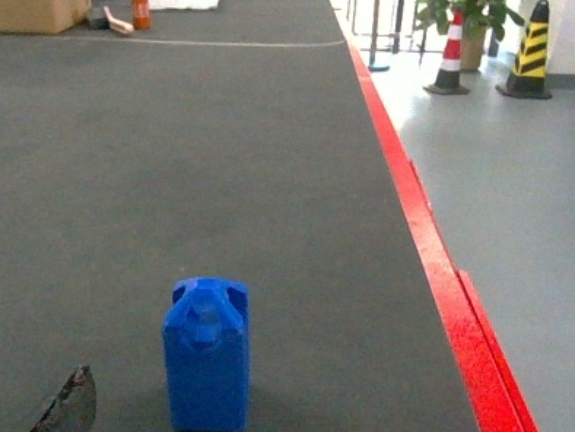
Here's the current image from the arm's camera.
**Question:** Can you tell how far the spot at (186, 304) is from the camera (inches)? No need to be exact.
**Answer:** I'd estimate 13 inches.

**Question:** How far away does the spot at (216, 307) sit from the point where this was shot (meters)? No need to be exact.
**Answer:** I'd say 0.32 meters.

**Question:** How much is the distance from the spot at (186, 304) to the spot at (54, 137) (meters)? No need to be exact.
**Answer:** It's about 0.60 meters.

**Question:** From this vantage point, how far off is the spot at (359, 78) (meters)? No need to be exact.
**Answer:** The spot at (359, 78) sits about 1.23 meters away.

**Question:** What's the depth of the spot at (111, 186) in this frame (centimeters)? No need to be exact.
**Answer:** The depth is 70 centimeters.

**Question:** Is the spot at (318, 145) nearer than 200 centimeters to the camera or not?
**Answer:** Yes

